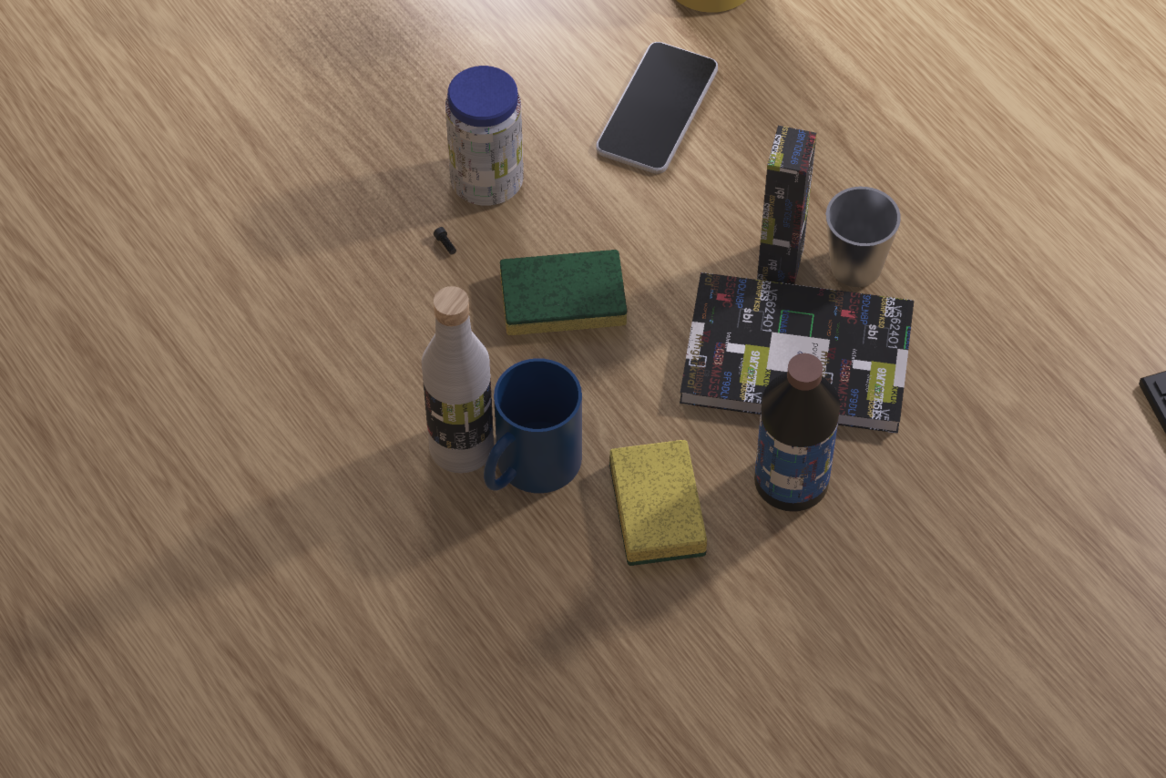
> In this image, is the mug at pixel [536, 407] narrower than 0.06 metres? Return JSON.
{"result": false}
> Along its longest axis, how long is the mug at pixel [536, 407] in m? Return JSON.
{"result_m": 0.13}
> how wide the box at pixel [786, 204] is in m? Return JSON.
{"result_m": 0.04}
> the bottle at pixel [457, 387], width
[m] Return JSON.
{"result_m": 0.06}
